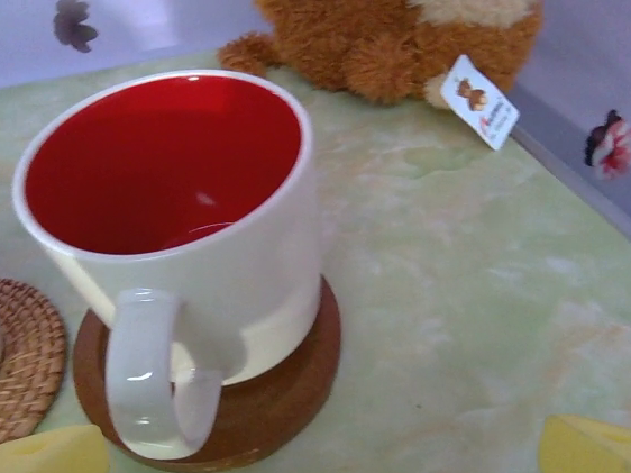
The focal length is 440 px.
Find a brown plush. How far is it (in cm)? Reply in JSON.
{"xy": [401, 34], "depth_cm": 26.7}
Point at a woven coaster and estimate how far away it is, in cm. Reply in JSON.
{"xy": [14, 365], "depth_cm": 17.8}
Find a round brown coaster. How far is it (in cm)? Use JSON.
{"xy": [273, 393], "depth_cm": 16.2}
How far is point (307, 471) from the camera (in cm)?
15.3
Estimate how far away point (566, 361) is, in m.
0.178
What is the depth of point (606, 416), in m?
0.163
